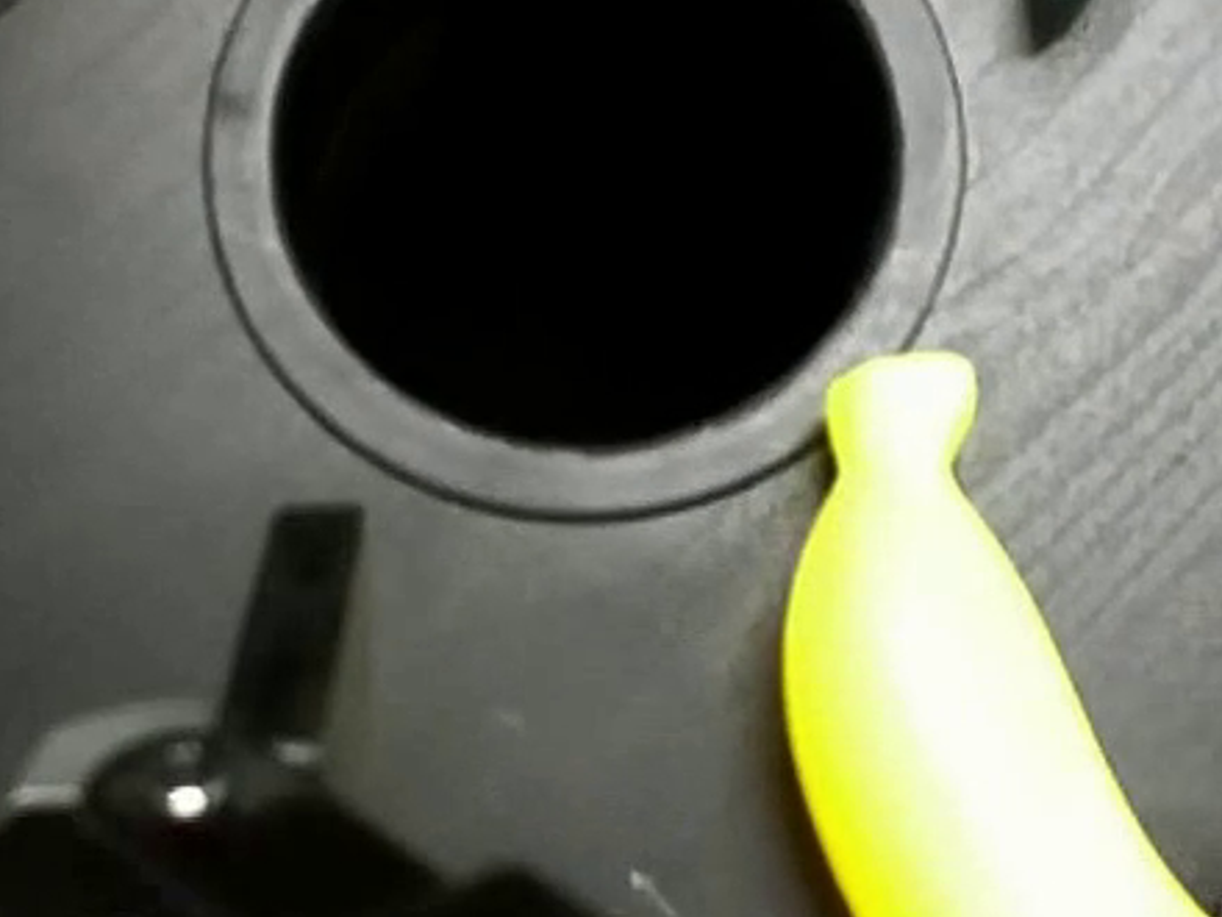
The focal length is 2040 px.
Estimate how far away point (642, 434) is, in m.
0.24
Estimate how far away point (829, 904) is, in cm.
22.0
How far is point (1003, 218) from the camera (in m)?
0.24
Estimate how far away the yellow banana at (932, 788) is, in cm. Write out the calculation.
Actual size ≈ 3.2 cm
Endpoints: (820, 851), (1082, 705)
Size in pixels = sqrt((1082 - 820)^2 + (851 - 705)^2) = 300 px
Depth = focal length * actual size / size in pixels = 2040 * 3.2 / 300 = 21.8 cm
